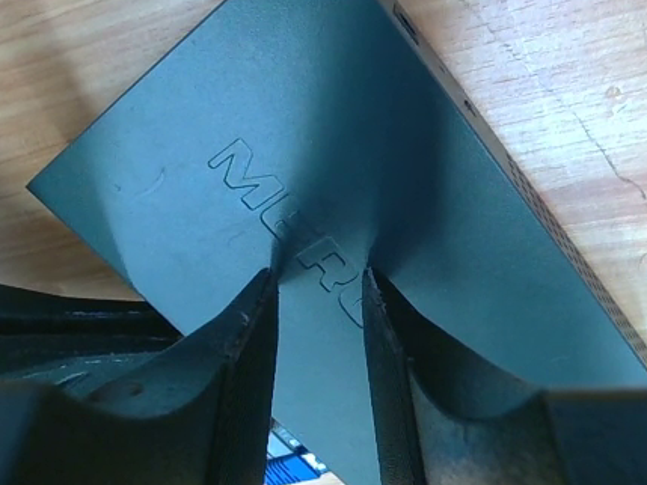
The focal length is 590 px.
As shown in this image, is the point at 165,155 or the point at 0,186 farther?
the point at 0,186

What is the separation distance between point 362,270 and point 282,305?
2.5 centimetres

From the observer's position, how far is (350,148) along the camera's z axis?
0.431 ft

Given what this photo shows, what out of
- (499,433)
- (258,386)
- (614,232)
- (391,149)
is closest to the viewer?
(499,433)

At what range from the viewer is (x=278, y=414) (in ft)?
0.594

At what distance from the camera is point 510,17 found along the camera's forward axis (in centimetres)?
13.5

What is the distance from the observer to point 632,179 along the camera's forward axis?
15.2 centimetres

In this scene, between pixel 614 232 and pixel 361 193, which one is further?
pixel 614 232

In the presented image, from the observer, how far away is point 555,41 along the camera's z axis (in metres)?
0.137

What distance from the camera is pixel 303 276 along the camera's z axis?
152 millimetres

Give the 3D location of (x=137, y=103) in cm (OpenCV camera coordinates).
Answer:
(-4.3, -3.2, 13.3)

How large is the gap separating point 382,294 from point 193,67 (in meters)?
0.064

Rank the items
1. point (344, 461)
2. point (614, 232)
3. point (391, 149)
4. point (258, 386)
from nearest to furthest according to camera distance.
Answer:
point (258, 386), point (391, 149), point (614, 232), point (344, 461)

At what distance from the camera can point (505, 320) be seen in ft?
0.492

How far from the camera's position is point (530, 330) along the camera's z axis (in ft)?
0.494

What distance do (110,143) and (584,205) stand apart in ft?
0.409

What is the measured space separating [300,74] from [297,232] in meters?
0.040

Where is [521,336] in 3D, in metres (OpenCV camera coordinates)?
(0.051, 0.024, 0.152)

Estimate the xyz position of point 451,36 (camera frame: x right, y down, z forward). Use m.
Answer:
(0.031, -0.050, 0.139)

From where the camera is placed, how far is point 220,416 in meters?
0.068

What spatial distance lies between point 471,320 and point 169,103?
3.62 inches

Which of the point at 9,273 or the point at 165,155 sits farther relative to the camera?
the point at 9,273
